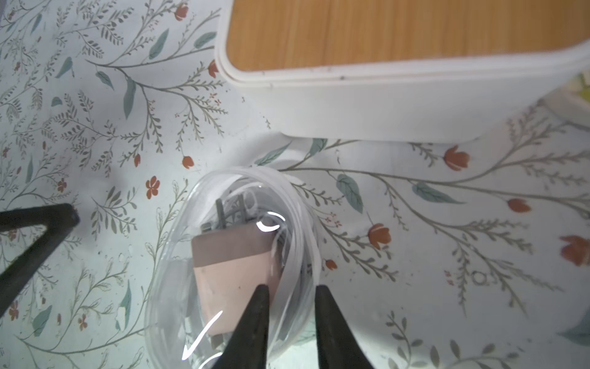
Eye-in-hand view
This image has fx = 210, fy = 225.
[request] Give me the range from the camera to the pale pink cube plug adapter at <230, 265>.
Options: 9.9 cm | 4.7 cm
[reply] 9.9 cm
[request] Which of these two is further from the camera: point <397, 195>, point <196, 166>?
Options: point <397, 195> | point <196, 166>
[reply] point <196, 166>
[request] From this vantage point, how far off is point <53, 217>?
Options: 13.0 cm | 8.0 cm
[reply] 13.0 cm
